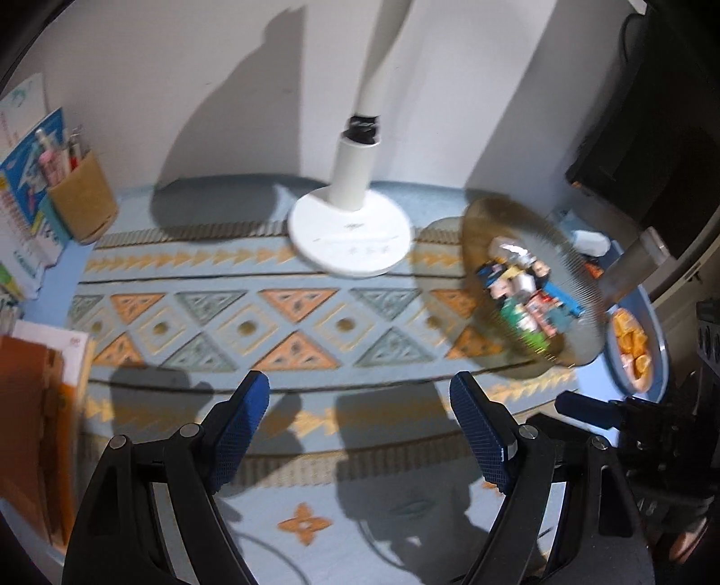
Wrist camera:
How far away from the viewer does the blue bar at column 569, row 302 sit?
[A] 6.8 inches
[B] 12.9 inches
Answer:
B
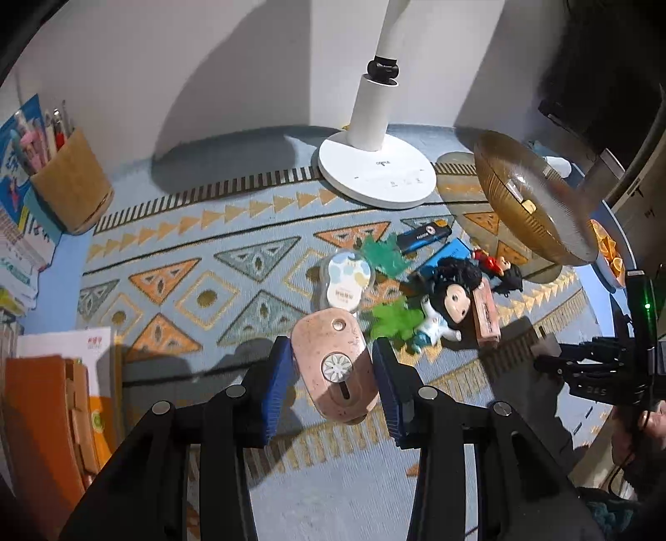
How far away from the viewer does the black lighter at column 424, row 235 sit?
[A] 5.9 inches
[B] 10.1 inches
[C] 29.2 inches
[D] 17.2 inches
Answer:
B
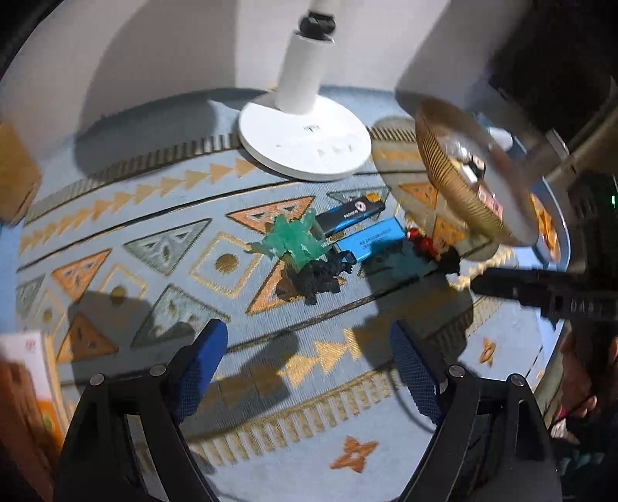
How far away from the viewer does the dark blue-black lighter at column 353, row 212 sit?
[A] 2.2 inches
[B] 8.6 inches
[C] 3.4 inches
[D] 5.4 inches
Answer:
B
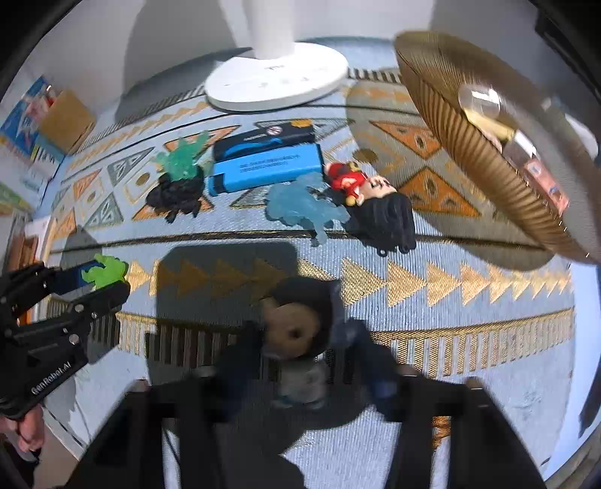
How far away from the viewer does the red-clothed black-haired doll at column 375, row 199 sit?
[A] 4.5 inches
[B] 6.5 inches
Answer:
A
